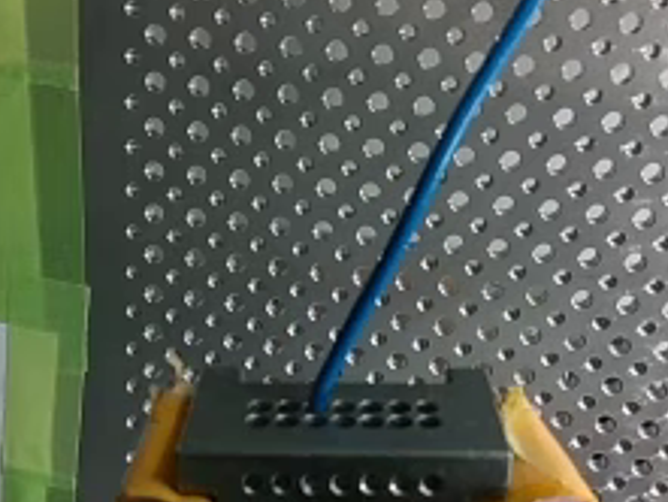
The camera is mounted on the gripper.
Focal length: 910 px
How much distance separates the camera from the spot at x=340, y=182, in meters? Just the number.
0.410

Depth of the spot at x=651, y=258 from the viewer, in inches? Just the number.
15.9

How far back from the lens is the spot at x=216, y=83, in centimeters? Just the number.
40.5

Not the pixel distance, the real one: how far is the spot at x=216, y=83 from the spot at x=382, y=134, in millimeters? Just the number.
77

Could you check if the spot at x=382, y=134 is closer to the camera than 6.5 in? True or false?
false

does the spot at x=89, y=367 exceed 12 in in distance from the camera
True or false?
true

